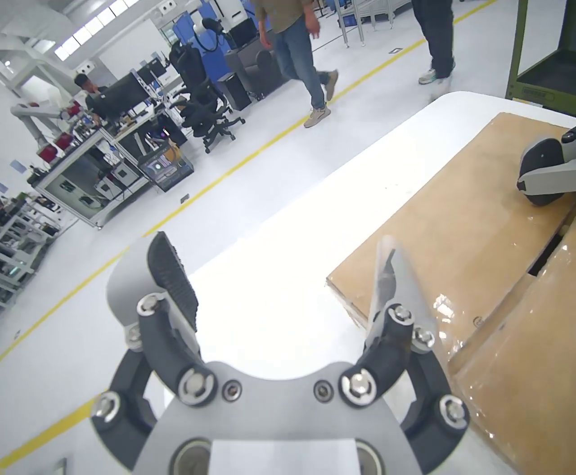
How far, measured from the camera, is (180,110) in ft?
9.637

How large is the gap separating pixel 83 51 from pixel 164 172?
4.585 metres

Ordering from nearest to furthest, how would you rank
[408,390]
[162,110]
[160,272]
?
[160,272] → [408,390] → [162,110]

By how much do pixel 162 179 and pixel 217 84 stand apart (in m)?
1.925

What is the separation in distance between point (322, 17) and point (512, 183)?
276.03 inches

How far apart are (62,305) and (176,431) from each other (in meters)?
3.229

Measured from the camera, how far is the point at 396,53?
229.1 centimetres

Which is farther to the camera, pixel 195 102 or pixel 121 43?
pixel 121 43

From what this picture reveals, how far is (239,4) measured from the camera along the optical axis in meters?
2.730

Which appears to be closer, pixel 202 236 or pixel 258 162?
pixel 202 236

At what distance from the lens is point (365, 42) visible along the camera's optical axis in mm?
2938

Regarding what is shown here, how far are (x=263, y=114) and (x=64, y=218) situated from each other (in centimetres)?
487.0

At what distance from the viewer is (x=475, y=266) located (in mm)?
171

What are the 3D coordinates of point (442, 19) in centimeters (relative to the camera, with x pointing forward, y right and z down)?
(126.8, 108.8, -148.6)

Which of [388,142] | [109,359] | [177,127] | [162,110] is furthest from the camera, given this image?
[177,127]

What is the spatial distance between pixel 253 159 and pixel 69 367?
2.384 meters

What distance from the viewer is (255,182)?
6.306ft

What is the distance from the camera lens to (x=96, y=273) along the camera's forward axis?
88.68 inches

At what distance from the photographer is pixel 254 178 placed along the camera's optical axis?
1974 millimetres

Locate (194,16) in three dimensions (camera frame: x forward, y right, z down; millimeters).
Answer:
(2633, -1143, -2978)

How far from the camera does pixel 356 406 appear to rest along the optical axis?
57 millimetres

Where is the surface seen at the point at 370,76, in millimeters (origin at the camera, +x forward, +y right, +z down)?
(2203, 960, -1749)

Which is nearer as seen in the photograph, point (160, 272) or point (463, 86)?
point (160, 272)
